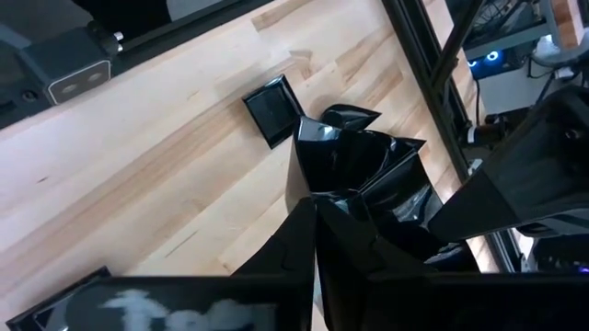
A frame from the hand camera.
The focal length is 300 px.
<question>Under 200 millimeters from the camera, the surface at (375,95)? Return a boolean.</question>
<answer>False</answer>
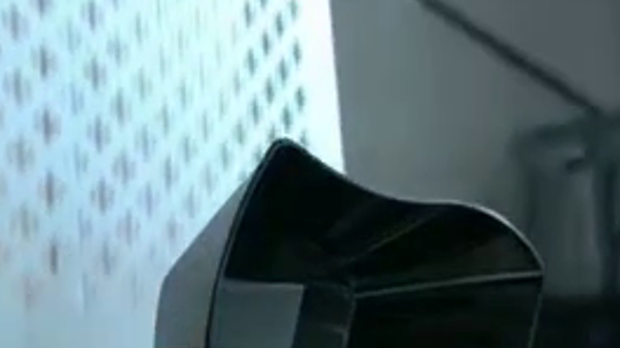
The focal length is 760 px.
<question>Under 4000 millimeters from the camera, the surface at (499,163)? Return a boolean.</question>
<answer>True</answer>
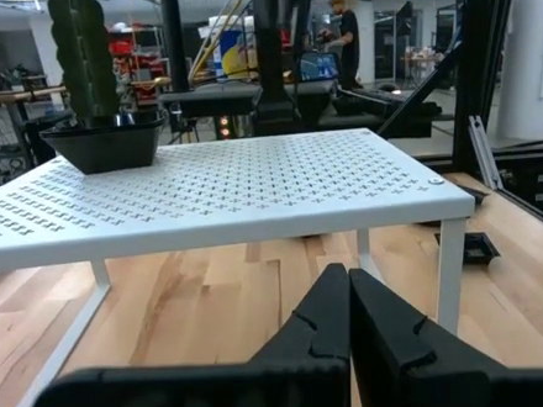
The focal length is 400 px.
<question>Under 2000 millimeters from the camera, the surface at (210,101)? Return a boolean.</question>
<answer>True</answer>
